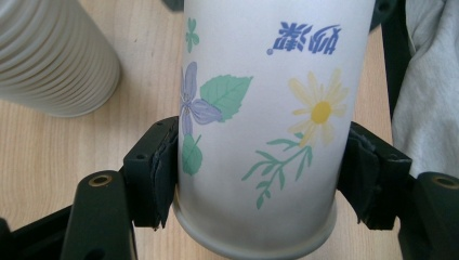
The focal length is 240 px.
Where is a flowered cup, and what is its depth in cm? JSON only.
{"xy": [273, 56], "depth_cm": 6.0}
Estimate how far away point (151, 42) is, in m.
0.19
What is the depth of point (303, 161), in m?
0.07
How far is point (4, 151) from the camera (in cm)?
16.6
